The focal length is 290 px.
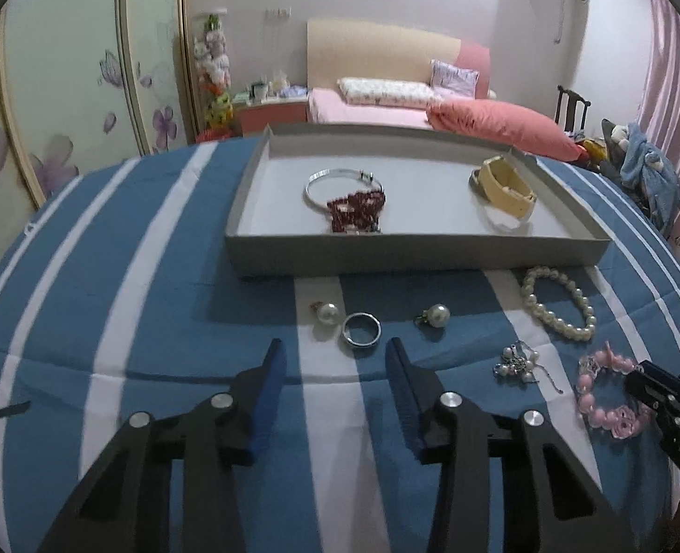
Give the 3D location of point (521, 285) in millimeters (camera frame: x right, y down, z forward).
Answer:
(134, 7, 181)

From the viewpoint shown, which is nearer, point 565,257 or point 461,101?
point 565,257

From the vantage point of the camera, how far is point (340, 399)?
0.13 meters

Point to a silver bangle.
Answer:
(338,182)

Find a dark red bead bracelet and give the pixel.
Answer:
(356, 210)

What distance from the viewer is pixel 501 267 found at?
186 millimetres

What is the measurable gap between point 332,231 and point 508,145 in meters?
0.30

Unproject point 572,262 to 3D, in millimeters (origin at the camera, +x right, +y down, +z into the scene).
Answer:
(205, -13, 190)

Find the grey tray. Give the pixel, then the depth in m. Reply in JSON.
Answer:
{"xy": [413, 252], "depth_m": 0.167}

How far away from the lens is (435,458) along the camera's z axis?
0.213ft

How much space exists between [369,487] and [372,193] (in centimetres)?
21.0

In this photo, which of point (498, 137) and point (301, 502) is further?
point (498, 137)

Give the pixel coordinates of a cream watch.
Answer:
[506,189]

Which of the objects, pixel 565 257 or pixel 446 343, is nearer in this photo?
pixel 446 343

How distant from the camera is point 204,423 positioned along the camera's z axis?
0.210ft

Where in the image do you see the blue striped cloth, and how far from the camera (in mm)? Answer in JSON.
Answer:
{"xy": [152, 299], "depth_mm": 159}

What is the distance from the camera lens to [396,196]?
24.7cm

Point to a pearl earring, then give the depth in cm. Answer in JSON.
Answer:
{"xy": [328, 313], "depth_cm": 15.1}

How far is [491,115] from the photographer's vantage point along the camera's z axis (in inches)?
38.29

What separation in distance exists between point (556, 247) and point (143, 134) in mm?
1606

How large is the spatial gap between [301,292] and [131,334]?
113 mm

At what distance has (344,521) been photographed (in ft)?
0.28

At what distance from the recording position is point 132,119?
0.96 meters
